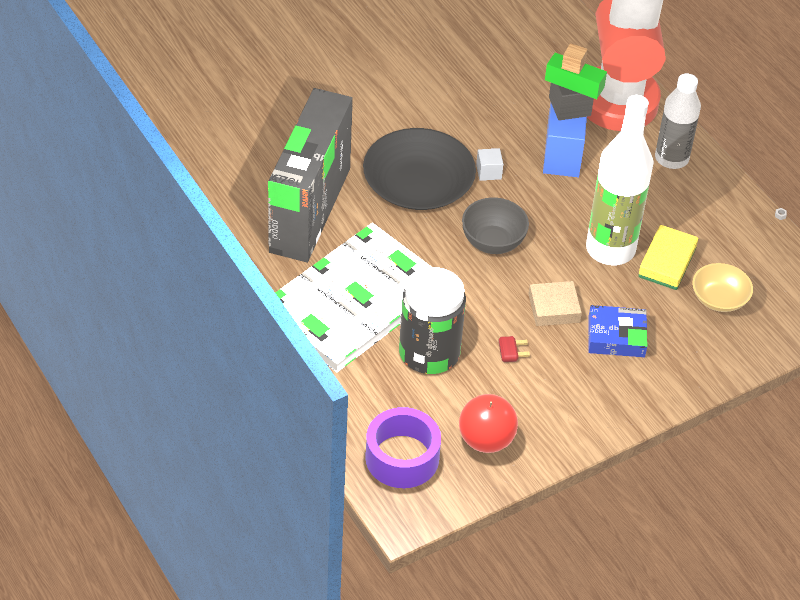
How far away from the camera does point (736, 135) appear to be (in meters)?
4.15

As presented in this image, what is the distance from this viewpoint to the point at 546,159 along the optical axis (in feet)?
10.13

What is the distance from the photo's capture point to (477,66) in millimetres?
3265

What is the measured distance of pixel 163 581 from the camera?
11.105ft

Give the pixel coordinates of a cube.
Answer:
(489, 164)

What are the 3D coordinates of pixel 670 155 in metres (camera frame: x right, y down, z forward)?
(0.421, -0.225, 3.111)

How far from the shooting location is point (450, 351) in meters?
2.81

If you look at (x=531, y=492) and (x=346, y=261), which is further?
(x=346, y=261)

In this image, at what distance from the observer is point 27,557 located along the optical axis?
3404 mm

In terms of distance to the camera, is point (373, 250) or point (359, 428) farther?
point (373, 250)

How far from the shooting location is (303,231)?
292.0 centimetres

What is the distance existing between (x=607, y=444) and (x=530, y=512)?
0.76 m

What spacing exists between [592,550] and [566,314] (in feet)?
2.32

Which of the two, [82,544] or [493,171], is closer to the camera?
[493,171]

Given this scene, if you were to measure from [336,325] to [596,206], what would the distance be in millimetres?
422

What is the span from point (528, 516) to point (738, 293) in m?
0.72

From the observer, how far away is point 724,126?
4165 mm

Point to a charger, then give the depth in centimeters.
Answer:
[511,349], 286.1 centimeters

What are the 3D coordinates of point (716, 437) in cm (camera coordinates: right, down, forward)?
(57.6, 25.0, 363.5)
